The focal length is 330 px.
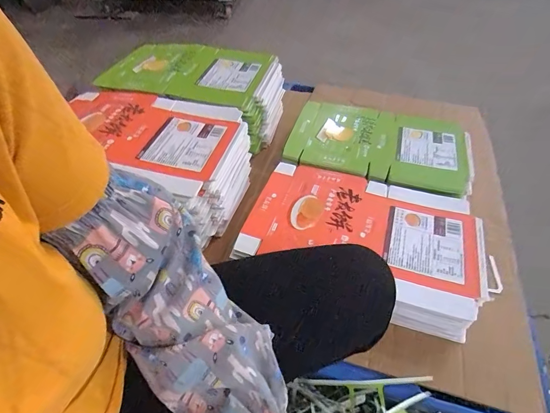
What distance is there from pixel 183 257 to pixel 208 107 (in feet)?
1.985

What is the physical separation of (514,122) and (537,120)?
2.55 inches

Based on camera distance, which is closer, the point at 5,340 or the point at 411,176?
the point at 5,340

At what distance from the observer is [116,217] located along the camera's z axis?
248 mm

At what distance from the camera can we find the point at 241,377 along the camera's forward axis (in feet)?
0.964

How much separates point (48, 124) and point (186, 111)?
0.663 m

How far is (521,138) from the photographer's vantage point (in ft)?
3.661

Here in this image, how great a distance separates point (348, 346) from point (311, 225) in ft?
0.984

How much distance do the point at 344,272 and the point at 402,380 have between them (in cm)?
25.8

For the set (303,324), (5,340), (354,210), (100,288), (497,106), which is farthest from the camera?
(497,106)

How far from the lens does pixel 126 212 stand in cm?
25.7

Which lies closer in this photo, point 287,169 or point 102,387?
point 102,387

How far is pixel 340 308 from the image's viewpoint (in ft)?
1.455

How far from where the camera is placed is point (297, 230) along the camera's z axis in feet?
2.274

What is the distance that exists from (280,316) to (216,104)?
1.940 ft

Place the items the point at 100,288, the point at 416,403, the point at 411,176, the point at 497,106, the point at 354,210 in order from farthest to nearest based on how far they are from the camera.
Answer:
the point at 497,106 → the point at 411,176 → the point at 354,210 → the point at 416,403 → the point at 100,288

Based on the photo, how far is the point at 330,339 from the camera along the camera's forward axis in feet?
1.451

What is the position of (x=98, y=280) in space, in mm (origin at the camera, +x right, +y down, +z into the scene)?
(-132, 55, 249)

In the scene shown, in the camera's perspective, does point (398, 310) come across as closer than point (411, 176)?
Yes

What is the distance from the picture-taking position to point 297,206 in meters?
0.737

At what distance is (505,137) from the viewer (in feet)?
3.801

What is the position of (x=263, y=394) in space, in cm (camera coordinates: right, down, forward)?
(-1.0, 17.2, 30.2)

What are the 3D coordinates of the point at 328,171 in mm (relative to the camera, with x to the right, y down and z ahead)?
(132, -86, 814)
